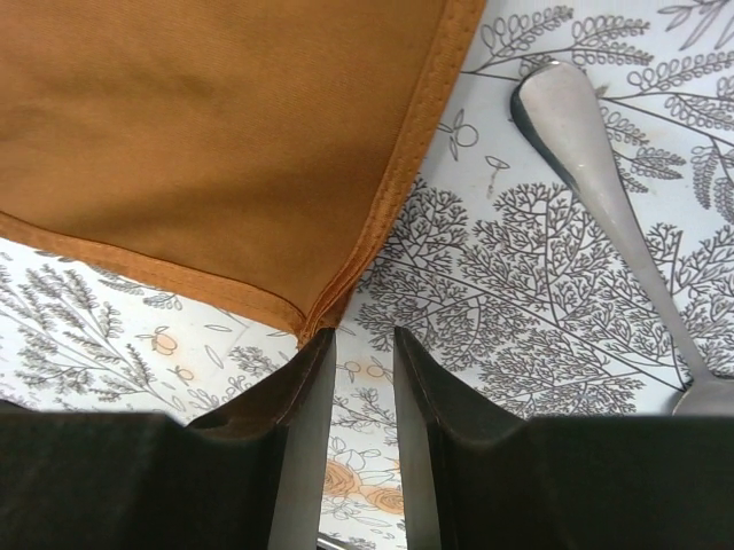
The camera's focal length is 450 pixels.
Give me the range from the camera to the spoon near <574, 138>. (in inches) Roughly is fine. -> 4 in
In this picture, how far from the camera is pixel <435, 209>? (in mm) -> 129 mm
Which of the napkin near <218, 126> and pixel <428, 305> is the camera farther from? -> Pixel <428, 305>
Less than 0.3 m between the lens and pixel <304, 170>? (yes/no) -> Yes
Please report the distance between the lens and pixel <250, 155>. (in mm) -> 126 mm
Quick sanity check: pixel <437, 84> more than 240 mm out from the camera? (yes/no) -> No
